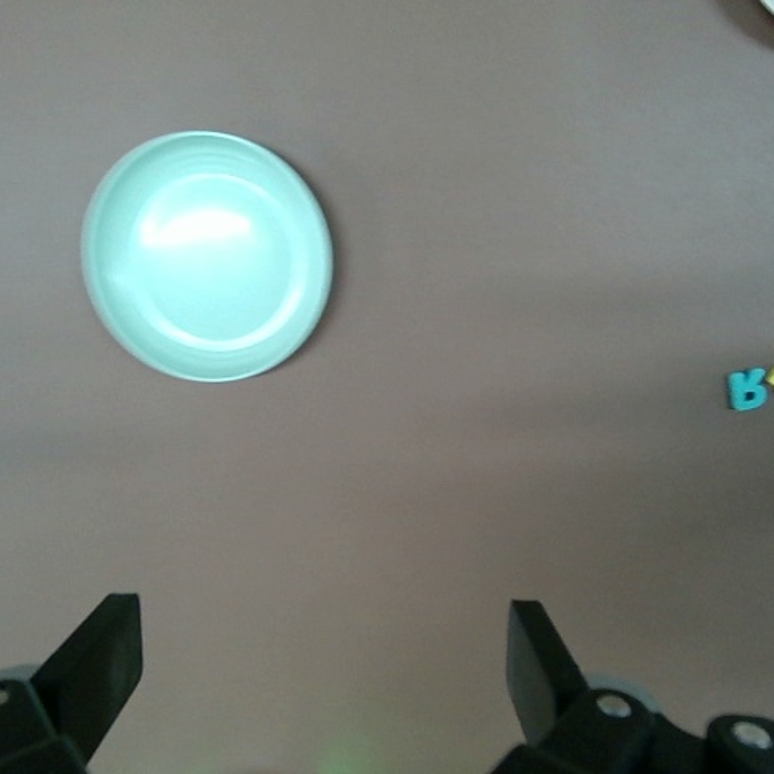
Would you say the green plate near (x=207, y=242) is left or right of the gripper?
For the green plate near (x=207, y=242), it's left.
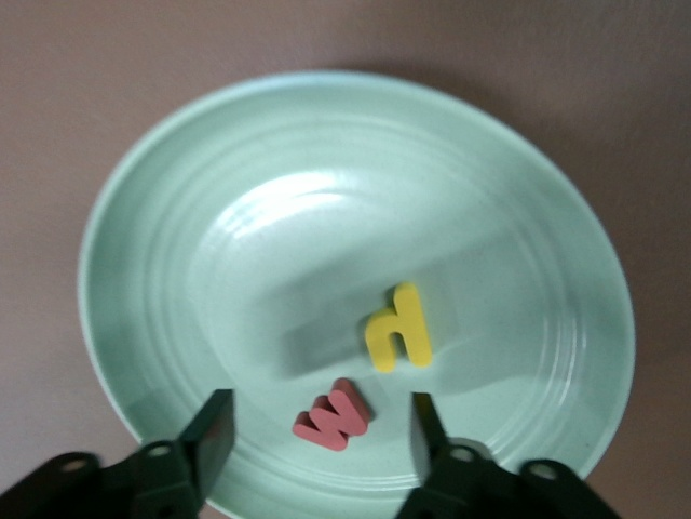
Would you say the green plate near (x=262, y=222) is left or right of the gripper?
For the green plate near (x=262, y=222), it's left.
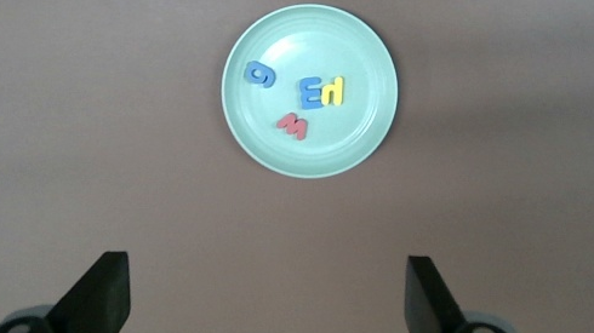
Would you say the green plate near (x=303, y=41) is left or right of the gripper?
For the green plate near (x=303, y=41), it's right.
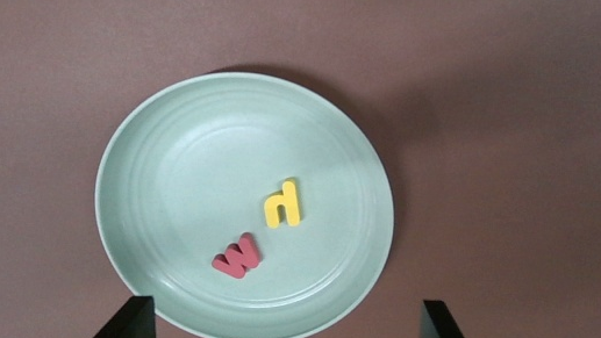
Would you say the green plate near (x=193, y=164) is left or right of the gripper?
For the green plate near (x=193, y=164), it's left.
